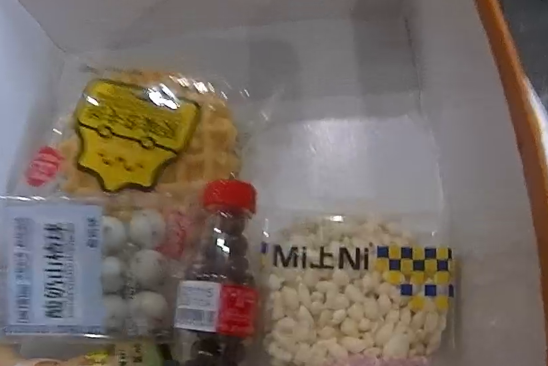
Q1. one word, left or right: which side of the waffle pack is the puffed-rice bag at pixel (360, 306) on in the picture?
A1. Right

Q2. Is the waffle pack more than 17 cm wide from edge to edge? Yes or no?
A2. No

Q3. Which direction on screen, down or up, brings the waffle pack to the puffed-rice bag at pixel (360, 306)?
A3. Down

